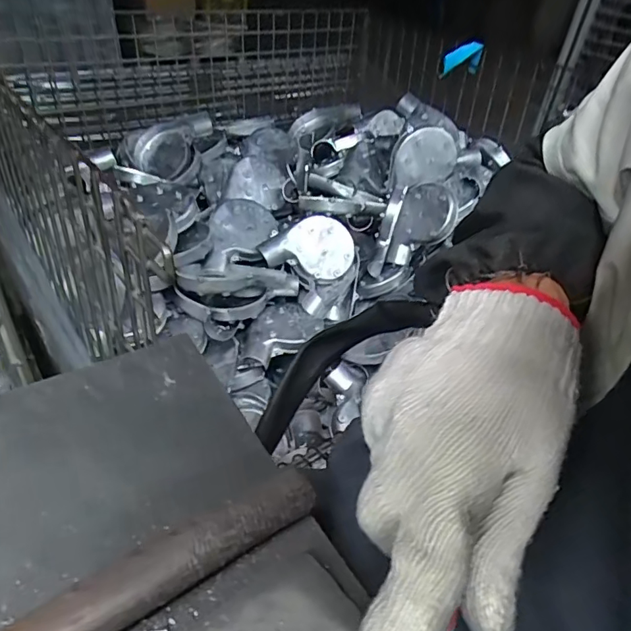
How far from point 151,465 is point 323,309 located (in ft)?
2.460

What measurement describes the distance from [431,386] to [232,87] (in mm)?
1407

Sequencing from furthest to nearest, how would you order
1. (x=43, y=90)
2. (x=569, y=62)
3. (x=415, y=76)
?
(x=569, y=62)
(x=415, y=76)
(x=43, y=90)

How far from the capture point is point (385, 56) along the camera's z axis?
5.449 ft

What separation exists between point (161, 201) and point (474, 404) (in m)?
0.946

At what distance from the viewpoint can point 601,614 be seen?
232 millimetres

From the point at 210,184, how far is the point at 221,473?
0.980m

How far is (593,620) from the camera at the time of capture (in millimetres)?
235

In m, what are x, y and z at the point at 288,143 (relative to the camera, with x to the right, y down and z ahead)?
(-0.074, -0.466, 1.372)

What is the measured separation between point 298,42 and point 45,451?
1.396 m

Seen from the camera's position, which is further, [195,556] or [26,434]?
[26,434]

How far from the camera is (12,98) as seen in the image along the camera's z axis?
594mm

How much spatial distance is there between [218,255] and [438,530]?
2.952 ft

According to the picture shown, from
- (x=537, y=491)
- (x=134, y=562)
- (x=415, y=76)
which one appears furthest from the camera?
(x=415, y=76)

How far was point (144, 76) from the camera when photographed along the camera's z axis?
1.275m

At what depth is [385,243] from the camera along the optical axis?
1132 mm

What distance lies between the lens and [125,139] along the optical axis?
1.298 meters

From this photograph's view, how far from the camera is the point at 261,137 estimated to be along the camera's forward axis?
4.415 feet

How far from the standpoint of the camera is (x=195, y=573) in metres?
0.277

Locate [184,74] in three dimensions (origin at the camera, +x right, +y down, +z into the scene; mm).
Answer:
(-339, -626, 1310)

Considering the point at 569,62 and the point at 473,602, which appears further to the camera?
the point at 569,62

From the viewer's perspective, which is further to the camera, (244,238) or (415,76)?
(415,76)

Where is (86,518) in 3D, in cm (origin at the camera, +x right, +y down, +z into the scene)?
(-14.8, 13.1, 32.6)
